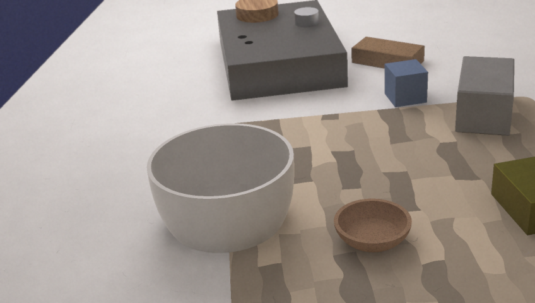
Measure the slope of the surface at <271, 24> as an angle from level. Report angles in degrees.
0°.
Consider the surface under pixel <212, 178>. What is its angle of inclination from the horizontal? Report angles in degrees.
70°.
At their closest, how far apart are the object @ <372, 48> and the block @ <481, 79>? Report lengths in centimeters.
7 centimeters.
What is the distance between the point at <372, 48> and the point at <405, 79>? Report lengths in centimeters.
10 centimeters.
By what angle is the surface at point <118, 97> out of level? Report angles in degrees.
0°.
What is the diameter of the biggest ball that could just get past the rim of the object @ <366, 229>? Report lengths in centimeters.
5 centimeters.
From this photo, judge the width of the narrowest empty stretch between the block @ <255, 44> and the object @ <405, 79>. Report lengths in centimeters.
4 centimeters.
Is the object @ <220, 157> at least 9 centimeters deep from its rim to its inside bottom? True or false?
False.
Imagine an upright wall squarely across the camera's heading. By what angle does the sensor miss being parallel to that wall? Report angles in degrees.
30°.
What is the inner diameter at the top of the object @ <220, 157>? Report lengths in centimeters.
10 centimeters.
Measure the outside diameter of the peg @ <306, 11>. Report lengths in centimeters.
3 centimeters.
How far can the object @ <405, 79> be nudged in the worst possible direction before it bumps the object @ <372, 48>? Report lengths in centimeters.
4 centimeters.
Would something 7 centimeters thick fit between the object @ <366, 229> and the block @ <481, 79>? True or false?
True.
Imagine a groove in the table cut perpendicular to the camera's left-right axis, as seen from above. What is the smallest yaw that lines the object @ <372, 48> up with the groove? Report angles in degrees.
56°.
